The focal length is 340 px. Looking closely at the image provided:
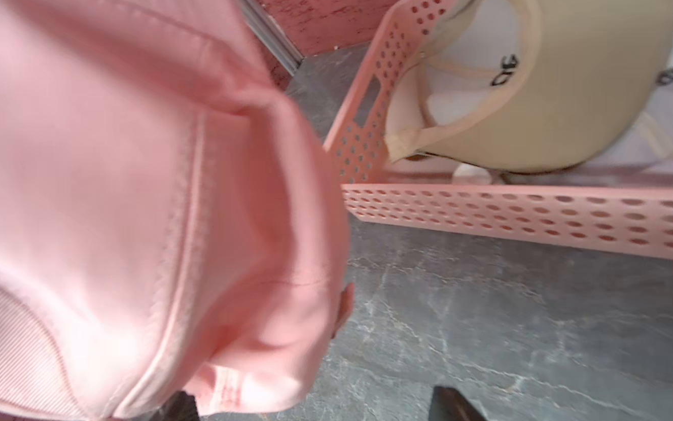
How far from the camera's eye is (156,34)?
0.305ft

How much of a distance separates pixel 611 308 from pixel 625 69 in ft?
0.517

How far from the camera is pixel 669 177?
0.702 ft

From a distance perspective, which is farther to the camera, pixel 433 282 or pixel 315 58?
pixel 315 58

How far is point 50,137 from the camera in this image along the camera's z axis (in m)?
0.080

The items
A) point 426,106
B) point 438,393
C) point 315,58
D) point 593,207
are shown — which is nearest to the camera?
point 438,393

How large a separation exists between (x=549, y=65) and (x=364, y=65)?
185 millimetres

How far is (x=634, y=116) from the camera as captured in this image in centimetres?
26.0

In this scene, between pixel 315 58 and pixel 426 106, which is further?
pixel 315 58

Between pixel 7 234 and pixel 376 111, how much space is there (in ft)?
1.221

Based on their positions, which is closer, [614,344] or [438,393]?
[438,393]

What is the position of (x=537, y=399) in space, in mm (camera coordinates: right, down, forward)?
(128, 114, 230)

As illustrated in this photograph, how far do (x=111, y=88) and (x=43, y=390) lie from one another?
0.095 metres

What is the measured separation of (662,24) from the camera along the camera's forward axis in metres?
0.249

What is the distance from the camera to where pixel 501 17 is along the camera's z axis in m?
0.342

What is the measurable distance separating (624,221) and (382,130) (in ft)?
0.843

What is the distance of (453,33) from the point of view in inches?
16.20

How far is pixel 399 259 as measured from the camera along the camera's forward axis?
345 millimetres

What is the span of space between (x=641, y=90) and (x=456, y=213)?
0.144 m

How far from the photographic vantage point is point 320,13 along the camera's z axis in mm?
656

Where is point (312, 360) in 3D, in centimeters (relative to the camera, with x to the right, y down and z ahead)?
(-1.1, 6.1, 14.7)

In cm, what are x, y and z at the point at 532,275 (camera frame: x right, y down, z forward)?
(14.5, 4.6, 26.9)

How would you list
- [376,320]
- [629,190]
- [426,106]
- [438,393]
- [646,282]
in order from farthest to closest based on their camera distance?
[426,106] → [376,320] → [646,282] → [629,190] → [438,393]
